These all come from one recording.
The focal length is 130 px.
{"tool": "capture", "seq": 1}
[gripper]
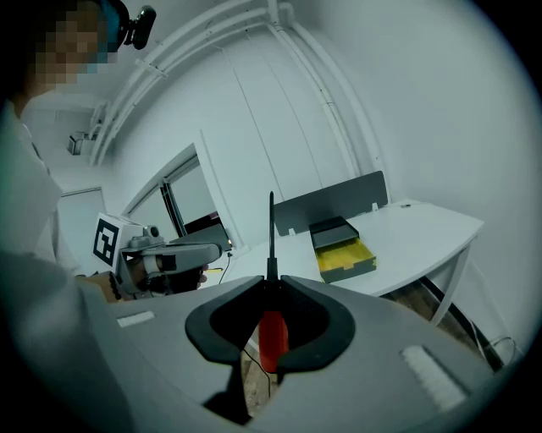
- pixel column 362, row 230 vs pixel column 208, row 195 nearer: Pixel column 362, row 230
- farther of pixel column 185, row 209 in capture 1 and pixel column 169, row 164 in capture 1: Pixel column 185, row 209 in capture 1
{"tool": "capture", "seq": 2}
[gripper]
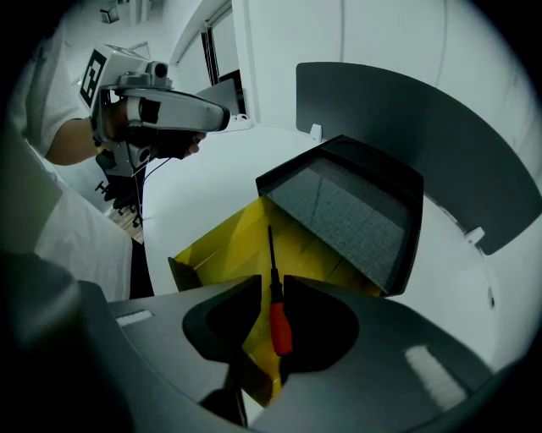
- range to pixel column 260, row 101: 57.0 cm
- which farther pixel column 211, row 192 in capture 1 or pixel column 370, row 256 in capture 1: Pixel column 211, row 192 in capture 1
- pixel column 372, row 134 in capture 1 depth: 65.6 cm
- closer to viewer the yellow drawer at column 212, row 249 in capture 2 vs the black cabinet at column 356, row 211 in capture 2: The black cabinet
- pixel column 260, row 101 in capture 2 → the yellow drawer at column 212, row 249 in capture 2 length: 78.6 cm
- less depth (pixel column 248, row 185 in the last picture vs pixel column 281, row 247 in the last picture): Pixel column 281, row 247 in the last picture
